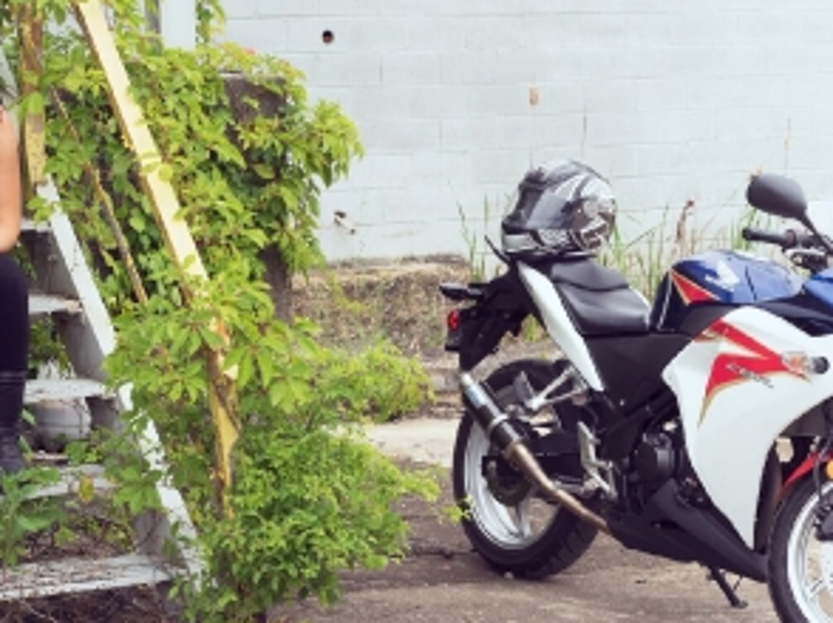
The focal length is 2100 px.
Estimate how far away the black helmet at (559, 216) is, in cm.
605.1
